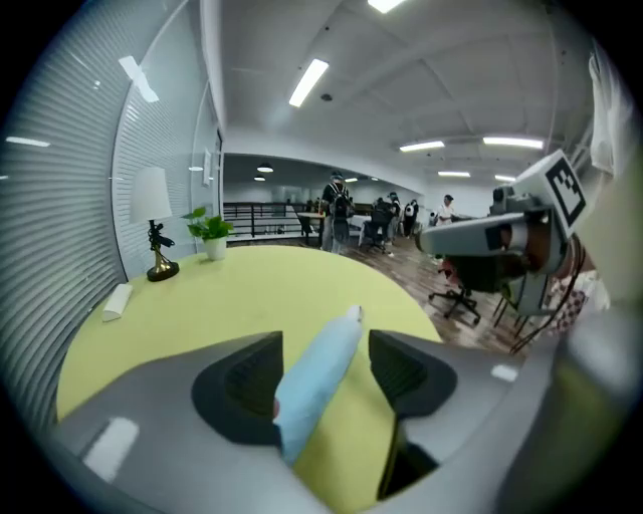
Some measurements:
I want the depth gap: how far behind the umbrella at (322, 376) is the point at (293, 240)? ~3.70 meters
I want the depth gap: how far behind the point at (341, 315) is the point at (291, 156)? ~2.92 meters
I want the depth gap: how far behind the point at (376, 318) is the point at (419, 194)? ~5.38 meters
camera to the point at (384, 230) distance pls ~3.26 meters
